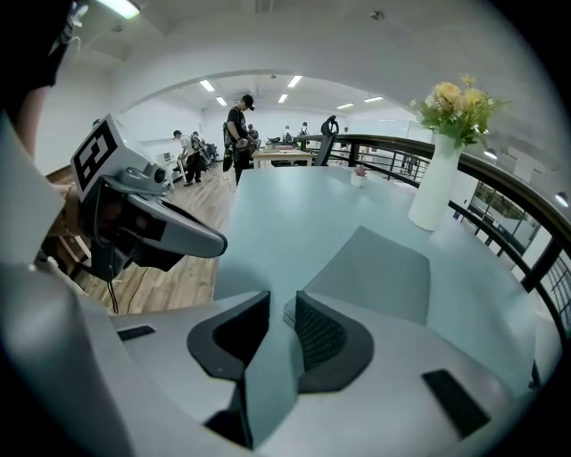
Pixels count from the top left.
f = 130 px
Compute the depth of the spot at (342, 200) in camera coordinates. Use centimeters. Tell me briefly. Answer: That's 38.3 centimetres.
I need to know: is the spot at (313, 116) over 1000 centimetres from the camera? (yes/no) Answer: no
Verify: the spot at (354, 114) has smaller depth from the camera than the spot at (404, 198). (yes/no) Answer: no
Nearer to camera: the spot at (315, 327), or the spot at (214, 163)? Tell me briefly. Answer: The closer one is the spot at (315, 327).
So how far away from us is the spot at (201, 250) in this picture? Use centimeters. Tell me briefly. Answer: Around 11.5 centimetres.
